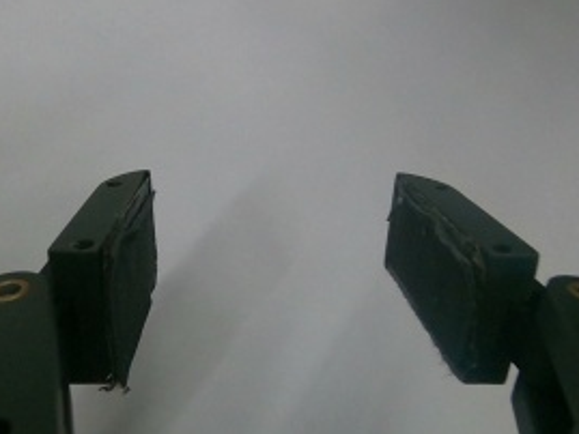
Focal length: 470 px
From pixel <414, 200>, how far is pixel <270, 396>? Answer in cm.
6.7 centimeters
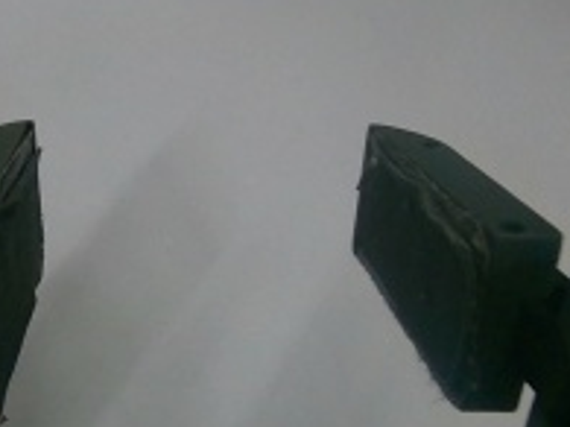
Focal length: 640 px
From pixel <565, 112>, how far is pixel <314, 361>? Answer in cm.
12.6 centimeters
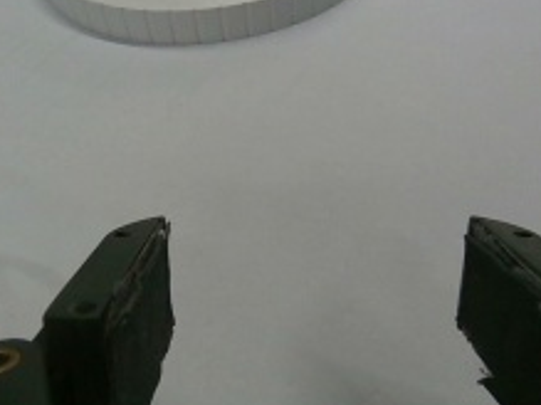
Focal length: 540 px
From pixel <1, 62>, how far is pixel <505, 60>? Answer in cm.
20.4 centimeters
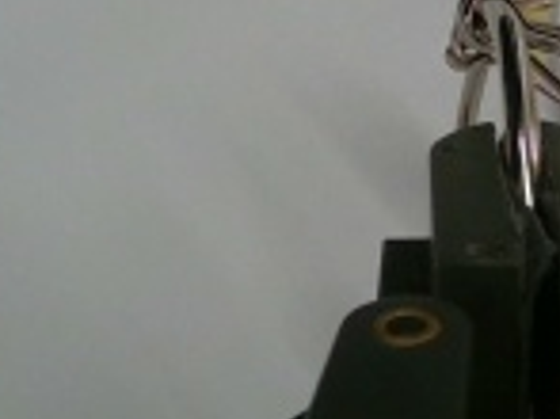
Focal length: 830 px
From pixel <367, 51>, how far is pixel <333, 272>? Answer in cm.
7.9 centimeters
